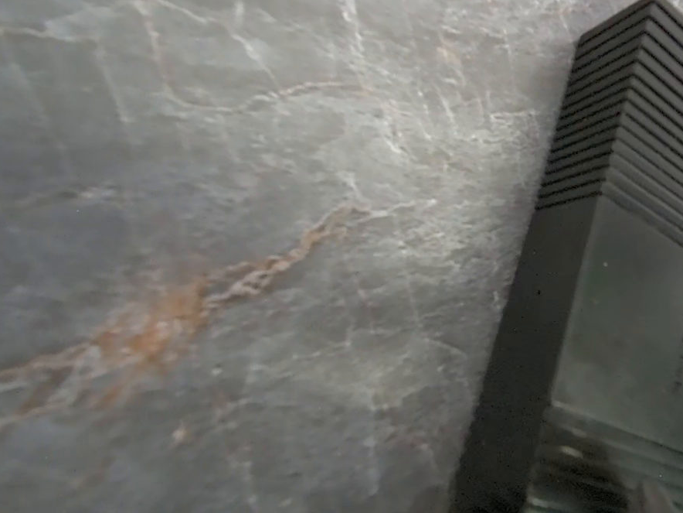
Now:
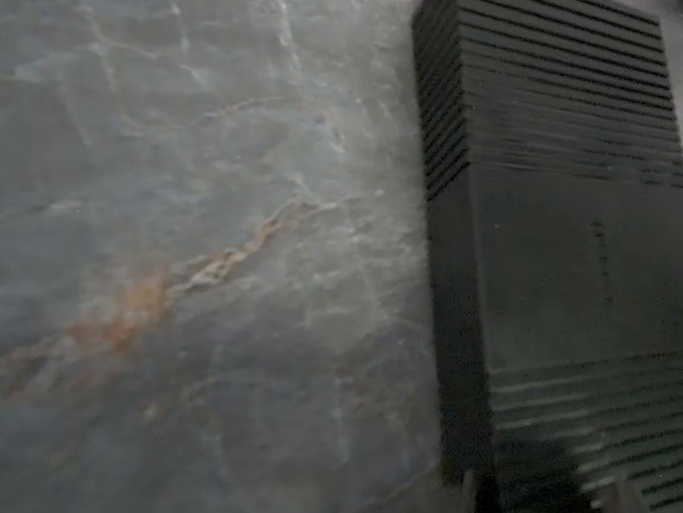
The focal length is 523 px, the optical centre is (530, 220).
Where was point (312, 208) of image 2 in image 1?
[362, 215]
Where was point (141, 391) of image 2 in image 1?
[171, 411]
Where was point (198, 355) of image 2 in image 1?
[232, 373]
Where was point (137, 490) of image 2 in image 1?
out of view
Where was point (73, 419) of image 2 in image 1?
[96, 439]
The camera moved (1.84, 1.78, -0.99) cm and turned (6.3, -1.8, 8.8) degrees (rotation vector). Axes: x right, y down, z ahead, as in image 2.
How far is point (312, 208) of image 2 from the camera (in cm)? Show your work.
In image 1: (362, 215)
Lens distortion: small
Without the rotation = (362, 215) rotated by (-6.3, 1.8, -8.8) degrees = (384, 297)
Shift in y = 297 - 208 = 89 px
Pixels from centre = 297 - 220 = 77 px
Depth = (focal length × move down - pixels from centre × move ahead) / shift = (523 × 1.78 - 77 × (-0.99)) / 89 = (930.94 - (-76.23)) / 89 = 1007.17 / 89 = 11.3 cm
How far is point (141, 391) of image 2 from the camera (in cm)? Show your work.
In image 1: (171, 411)
Lens distortion: small, but non-square pixels can throw off triangulation
Depth ≈ 9.1 cm
